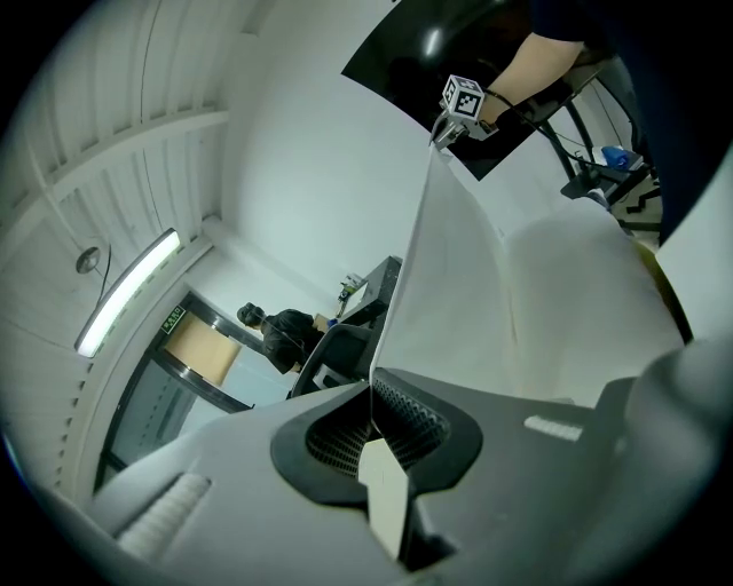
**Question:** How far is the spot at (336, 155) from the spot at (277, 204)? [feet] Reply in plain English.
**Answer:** approx 2.5 ft

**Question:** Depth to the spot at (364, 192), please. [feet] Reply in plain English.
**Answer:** Around 3.9 ft.

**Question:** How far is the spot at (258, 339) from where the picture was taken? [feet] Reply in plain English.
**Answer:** 6.7 ft from the camera.

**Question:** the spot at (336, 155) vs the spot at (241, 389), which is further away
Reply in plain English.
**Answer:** The spot at (241, 389) is further.

